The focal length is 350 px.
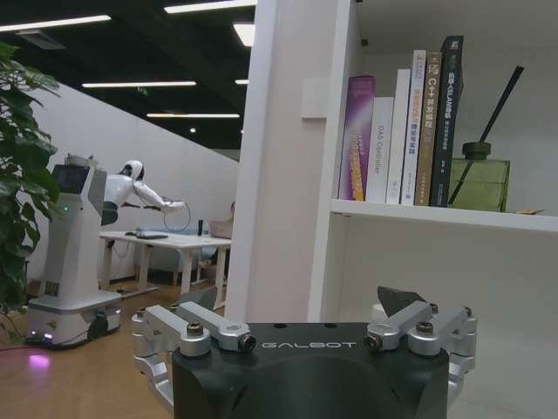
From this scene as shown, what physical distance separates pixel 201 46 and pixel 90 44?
6.556 ft

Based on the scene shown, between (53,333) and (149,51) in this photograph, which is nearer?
(53,333)

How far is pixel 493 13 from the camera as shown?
543 millimetres

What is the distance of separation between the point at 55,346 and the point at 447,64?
2.676 metres

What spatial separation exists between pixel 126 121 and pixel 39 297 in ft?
8.005

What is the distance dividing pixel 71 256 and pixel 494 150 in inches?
97.33

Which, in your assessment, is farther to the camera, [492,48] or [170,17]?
[170,17]

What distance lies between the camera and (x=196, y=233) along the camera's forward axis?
14.287ft

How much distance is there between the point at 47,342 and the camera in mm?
2245

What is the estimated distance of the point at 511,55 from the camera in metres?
0.637

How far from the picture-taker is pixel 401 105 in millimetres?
517

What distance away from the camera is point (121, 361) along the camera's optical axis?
218.0 centimetres

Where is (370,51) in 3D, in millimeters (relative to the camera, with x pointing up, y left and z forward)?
(334, -190, 703)

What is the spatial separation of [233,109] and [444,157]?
612.2 cm

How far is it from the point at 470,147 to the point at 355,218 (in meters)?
0.250

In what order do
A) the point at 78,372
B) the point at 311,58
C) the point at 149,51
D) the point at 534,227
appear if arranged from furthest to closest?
the point at 149,51, the point at 78,372, the point at 311,58, the point at 534,227

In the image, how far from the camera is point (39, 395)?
1.749 m

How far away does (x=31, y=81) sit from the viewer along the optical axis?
71.92 inches

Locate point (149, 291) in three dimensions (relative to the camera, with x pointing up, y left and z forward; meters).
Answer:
(-0.874, 1.447, 3.880)

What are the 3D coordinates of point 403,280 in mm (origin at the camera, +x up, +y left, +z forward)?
(-133, -249, 679)

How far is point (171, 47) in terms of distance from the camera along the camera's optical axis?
4861mm

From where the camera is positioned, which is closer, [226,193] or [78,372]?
[78,372]

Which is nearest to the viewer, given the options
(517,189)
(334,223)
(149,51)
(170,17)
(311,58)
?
(334,223)
